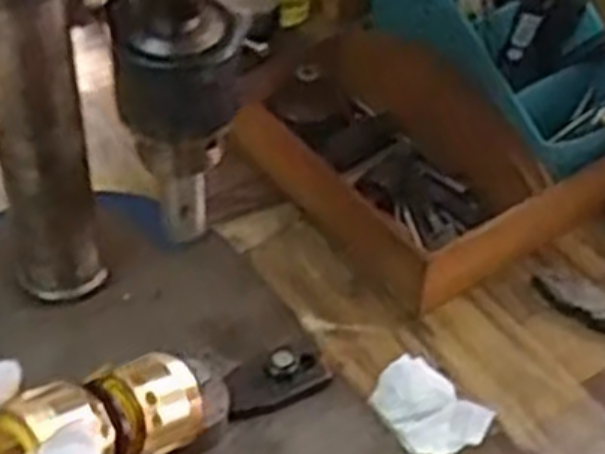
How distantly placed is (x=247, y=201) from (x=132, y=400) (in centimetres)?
28.3

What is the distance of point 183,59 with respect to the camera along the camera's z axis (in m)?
0.338

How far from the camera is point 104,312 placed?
53.4 centimetres

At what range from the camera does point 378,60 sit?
0.696 m

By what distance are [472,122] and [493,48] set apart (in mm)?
47

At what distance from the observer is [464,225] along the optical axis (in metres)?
0.647

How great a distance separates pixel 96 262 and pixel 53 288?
2.6cm

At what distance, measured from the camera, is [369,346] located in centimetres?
58.8

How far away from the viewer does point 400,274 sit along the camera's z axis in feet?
1.985

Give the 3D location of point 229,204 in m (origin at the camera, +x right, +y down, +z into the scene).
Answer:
(-0.046, -0.013, 0.670)

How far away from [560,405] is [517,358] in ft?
0.121

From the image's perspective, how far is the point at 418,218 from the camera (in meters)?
0.643

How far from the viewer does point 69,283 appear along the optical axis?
540 mm

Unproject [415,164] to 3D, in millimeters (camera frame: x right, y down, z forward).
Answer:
(70, -38, 660)

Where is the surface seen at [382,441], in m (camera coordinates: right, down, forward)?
(0.038, 0.101, 0.489)

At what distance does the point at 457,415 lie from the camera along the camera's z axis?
21.29 inches
